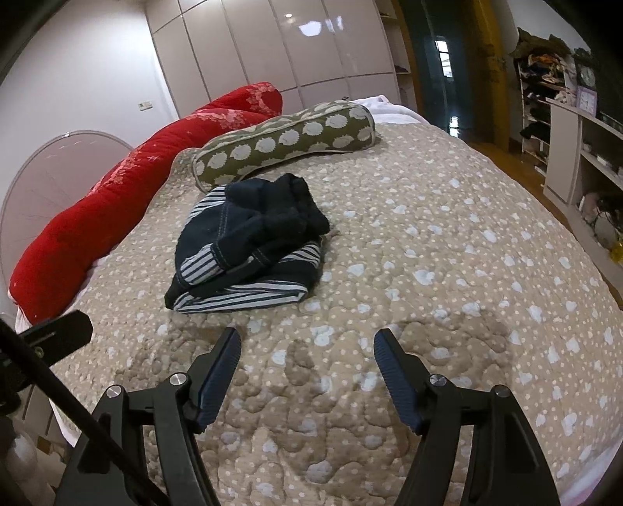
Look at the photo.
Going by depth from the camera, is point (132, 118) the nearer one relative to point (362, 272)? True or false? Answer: false
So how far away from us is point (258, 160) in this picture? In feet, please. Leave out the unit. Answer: 1.5
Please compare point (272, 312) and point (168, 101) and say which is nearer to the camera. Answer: point (272, 312)
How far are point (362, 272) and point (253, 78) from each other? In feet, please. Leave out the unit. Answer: 7.4
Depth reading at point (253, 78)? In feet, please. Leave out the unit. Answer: 5.3
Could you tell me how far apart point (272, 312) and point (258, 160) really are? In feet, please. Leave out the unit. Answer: 1.2
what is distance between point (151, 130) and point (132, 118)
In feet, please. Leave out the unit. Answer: 0.8
